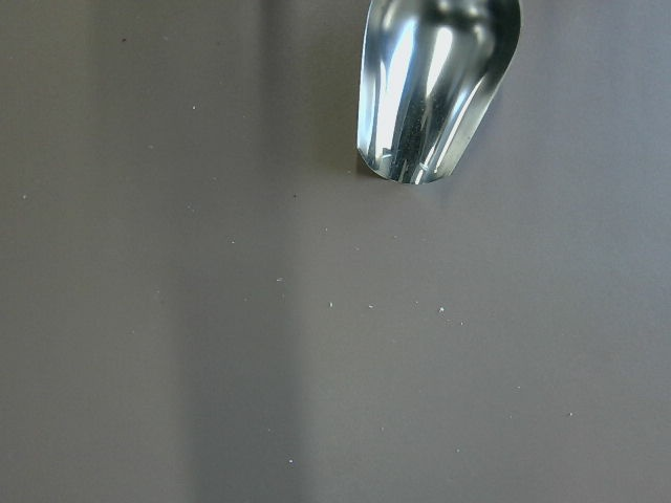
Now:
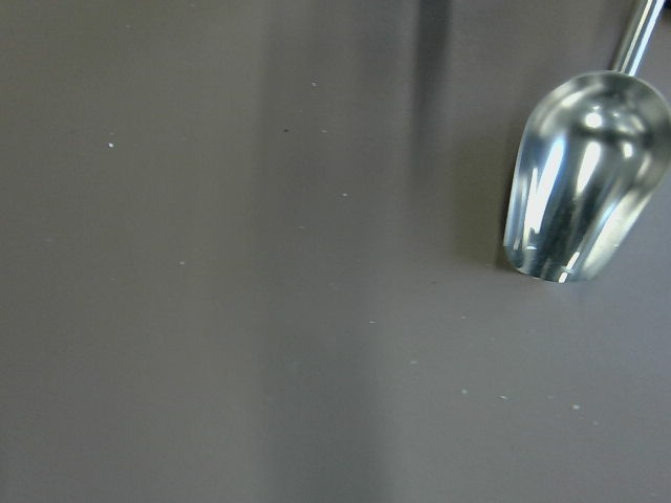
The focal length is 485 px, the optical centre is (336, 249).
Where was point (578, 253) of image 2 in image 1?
[434, 150]
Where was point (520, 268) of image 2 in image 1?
[379, 172]
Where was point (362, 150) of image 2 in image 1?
[208, 56]
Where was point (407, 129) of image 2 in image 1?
[254, 30]
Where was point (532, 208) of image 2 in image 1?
[383, 106]
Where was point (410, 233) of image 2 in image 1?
[266, 144]
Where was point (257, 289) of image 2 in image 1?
[110, 217]
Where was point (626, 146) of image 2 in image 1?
[476, 29]
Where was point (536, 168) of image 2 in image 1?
[384, 60]
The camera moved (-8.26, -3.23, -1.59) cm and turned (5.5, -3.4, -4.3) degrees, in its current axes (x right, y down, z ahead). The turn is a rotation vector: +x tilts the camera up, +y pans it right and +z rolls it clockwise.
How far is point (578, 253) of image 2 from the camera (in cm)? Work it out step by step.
Match in image 1: (434, 150)
Lens distortion: small
With the camera's turn undone = (434, 150) rotated by (-5.5, 3.4, 4.3) degrees = (468, 205)
Parallax in x = 468 - 578 = -110 px
Pixels from centre = 468 - 336 = 132 px
Depth = (focal length * move right - pixels from centre * move ahead) / parallax = (485 * (-8.26) - 132 * (-1.59)) / (-110) = (-4006.1 - (-209.88)) / (-110) = -3796.22 / (-110) = 34.5 cm
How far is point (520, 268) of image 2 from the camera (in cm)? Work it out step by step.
Match in image 1: (379, 172)
Lens distortion: small
With the camera's turn undone = (379, 172) rotated by (-5.5, 3.4, 4.3) degrees = (412, 223)
Parallax in x = 412 - 520 = -108 px
Pixels from centre = 412 - 336 = 76 px
Depth = (focal length * move right - pixels from centre * move ahead) / parallax = (485 * (-8.26) - 76 * (-1.59)) / (-108) = (-4006.1 - (-120.84)) / (-108) = -3885.26 / (-108) = 36.0 cm
